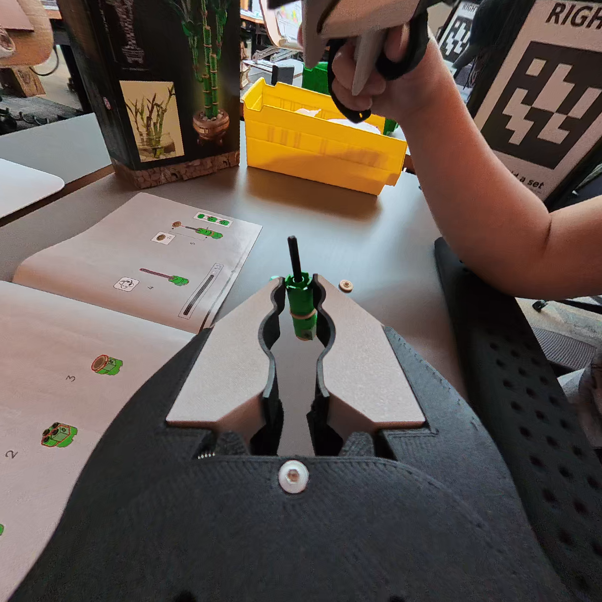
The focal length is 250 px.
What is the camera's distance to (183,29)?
0.294 m

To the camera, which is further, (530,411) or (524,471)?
(530,411)

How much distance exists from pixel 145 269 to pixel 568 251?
0.442 meters

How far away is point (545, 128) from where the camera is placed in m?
0.453

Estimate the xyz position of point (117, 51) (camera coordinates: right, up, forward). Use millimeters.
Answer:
(-190, 259, 262)

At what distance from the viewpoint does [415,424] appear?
63 millimetres

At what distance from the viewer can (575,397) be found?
11.69 inches

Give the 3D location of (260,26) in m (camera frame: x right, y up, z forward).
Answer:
(-0.514, 3.500, 3.220)

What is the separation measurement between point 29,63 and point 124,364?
31.8 centimetres

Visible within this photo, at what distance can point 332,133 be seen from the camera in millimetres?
422

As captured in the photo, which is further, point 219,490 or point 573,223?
point 573,223

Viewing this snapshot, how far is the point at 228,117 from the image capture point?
400 mm

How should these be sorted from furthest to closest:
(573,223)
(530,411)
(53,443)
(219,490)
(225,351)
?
(573,223)
(530,411)
(53,443)
(225,351)
(219,490)

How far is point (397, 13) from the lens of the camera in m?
0.132

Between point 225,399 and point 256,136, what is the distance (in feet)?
1.575

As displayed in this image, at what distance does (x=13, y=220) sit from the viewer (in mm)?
274

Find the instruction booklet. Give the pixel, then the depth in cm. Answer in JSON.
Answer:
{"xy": [130, 261], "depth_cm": 26.5}
